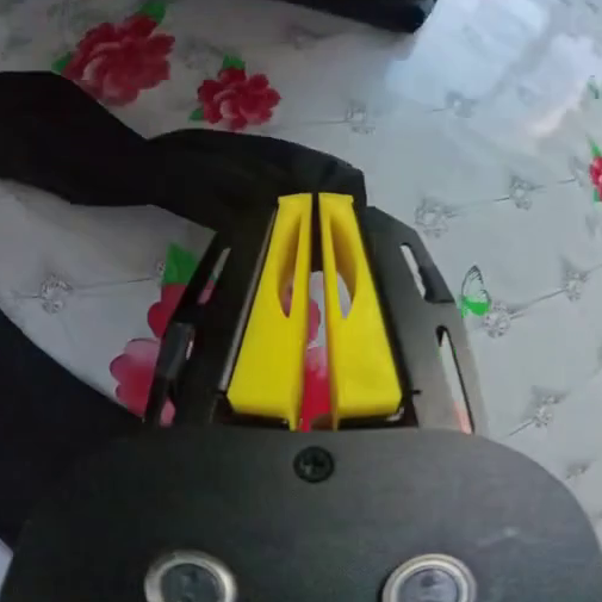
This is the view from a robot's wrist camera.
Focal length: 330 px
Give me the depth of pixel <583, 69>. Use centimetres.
The camera is 35.8 cm from pixel <583, 69>.
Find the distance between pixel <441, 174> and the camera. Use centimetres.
Somewhere near 32.7 cm.
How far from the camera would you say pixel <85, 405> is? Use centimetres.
Depth: 29.2 cm.
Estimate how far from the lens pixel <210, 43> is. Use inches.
That's 12.2 in.
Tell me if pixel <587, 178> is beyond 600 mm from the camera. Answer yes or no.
no
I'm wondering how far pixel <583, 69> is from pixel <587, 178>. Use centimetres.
24.0 cm or so.
